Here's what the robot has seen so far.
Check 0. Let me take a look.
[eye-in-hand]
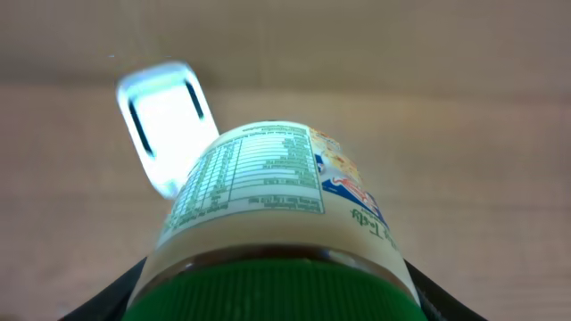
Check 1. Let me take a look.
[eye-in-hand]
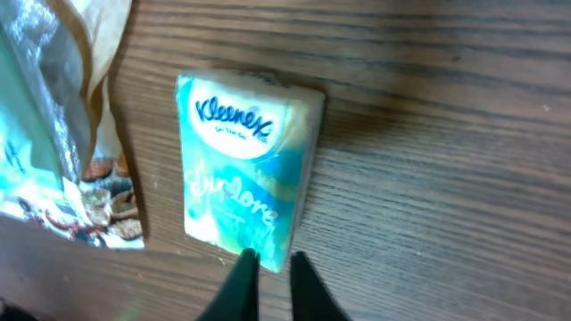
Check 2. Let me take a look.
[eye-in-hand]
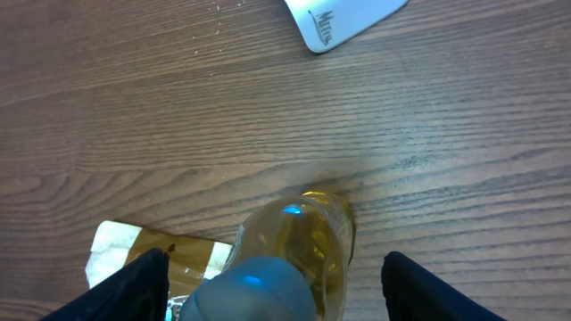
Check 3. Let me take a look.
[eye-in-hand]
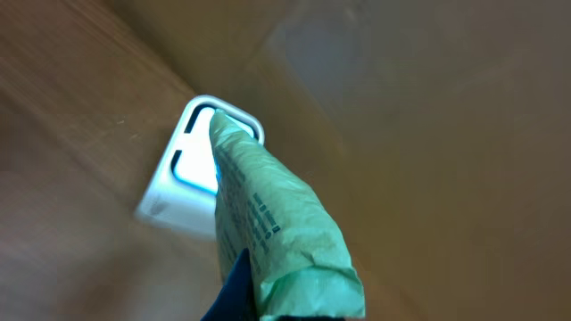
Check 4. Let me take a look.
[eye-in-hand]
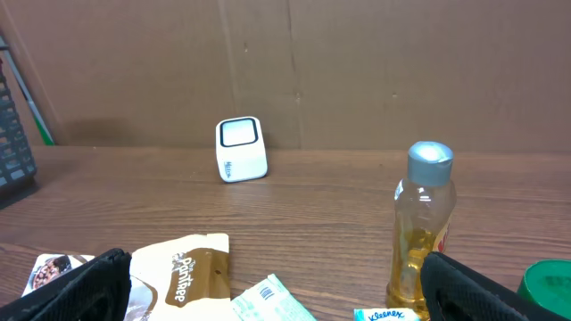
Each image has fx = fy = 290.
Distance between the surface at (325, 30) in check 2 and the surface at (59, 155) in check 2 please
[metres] Close to 0.293 m.
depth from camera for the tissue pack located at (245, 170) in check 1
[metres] 0.104 m from the camera.
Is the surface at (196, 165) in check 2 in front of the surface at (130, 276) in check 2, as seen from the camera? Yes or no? No.
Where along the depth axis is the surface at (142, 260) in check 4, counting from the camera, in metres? 0.322 m.
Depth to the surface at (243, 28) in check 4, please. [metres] I'd estimate 0.578 m.
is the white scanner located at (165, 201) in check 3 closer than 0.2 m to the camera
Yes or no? No.
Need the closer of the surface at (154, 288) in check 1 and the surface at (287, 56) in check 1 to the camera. The surface at (287, 56) in check 1 is nearer.
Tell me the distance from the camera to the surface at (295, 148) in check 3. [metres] Around 0.372 m.
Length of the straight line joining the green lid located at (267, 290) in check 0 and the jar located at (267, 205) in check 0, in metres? I'd say 0.022 m.
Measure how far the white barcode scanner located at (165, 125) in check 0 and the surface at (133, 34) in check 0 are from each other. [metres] About 0.133 m apart.
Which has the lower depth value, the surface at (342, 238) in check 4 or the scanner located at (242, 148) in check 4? Going with the surface at (342, 238) in check 4.
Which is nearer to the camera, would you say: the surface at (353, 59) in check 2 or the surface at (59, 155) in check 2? The surface at (353, 59) in check 2, by the look of it.
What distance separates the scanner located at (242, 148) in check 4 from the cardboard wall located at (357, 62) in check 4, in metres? Best guess: 0.269 m.
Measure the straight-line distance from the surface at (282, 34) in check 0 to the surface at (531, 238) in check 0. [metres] It comes to 0.394 m.
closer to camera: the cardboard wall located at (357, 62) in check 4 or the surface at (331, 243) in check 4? The closer one is the surface at (331, 243) in check 4.
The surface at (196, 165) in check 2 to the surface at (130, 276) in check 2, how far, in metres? Estimated: 0.187 m.
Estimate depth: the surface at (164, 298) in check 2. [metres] Roughly 0.093 m.
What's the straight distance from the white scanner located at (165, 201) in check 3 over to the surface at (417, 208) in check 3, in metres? Approximately 0.271 m.
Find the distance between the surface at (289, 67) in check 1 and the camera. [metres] Close to 0.113 m.
